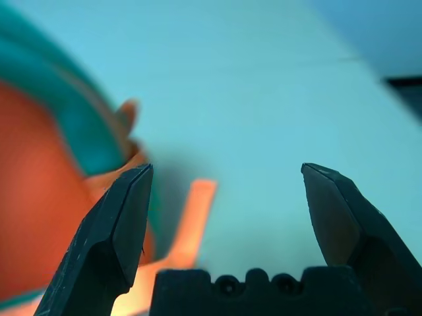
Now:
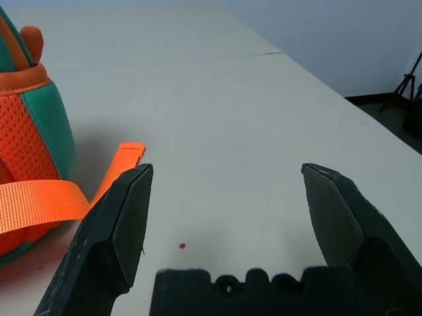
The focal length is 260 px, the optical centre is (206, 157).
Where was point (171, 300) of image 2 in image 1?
on the gripper
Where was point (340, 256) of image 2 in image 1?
on the gripper
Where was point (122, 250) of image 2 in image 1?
on the gripper
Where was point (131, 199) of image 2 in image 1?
on the gripper
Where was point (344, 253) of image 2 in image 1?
on the gripper
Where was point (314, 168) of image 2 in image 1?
on the gripper
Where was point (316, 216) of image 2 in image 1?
on the gripper
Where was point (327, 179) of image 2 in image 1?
on the gripper
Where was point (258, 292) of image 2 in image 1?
on the gripper
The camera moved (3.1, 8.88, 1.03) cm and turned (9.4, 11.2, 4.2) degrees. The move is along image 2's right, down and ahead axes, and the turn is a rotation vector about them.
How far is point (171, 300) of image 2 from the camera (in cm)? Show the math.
Match in image 1: it moves with the camera, so can't triangulate
Depth ≈ 6.1 cm
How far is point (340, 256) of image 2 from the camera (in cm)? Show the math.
Match in image 1: it moves with the camera, so can't triangulate
Depth ≈ 8.8 cm
